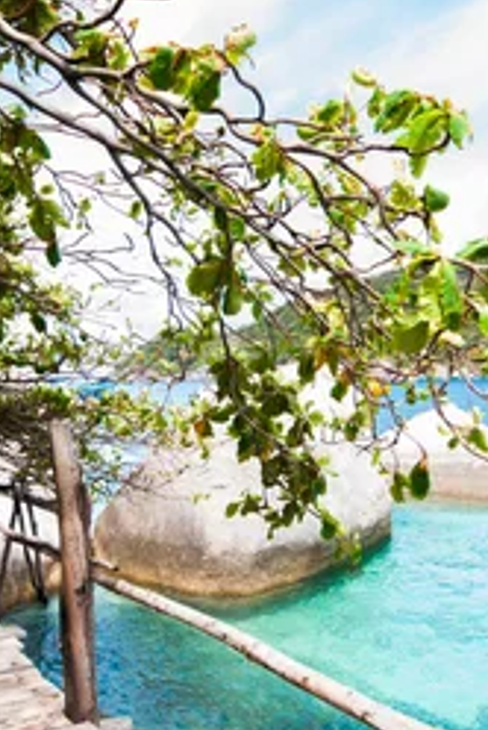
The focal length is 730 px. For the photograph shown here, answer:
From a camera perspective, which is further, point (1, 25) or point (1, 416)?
point (1, 416)

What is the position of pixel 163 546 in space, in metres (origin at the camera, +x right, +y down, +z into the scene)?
(-1.61, 3.57, 14.22)

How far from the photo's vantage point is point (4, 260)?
7485 mm

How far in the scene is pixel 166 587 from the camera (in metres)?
14.2

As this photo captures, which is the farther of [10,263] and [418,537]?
[418,537]

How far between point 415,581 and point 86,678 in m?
12.8

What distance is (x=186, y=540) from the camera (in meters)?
14.0

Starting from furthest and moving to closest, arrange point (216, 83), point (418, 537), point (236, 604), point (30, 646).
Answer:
point (418, 537) > point (236, 604) > point (30, 646) > point (216, 83)

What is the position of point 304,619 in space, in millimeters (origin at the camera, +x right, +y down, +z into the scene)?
(1121, 4808, 13639)

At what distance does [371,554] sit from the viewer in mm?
17559

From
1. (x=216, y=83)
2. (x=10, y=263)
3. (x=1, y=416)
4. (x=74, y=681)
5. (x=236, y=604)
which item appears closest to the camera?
(x=216, y=83)

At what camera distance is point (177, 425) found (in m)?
8.14

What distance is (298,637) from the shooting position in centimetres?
1296

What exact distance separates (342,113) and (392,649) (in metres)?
12.1

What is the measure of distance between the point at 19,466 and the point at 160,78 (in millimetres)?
7857

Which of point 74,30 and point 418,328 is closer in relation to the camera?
point 418,328

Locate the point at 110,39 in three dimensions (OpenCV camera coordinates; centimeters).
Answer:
(-45, -108, 244)

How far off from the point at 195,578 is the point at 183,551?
1.80ft

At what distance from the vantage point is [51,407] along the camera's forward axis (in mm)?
8486

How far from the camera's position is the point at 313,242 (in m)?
2.58

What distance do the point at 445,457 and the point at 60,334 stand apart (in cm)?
1680

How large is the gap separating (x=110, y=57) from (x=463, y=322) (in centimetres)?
149

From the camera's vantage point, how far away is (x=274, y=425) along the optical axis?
3.44 metres
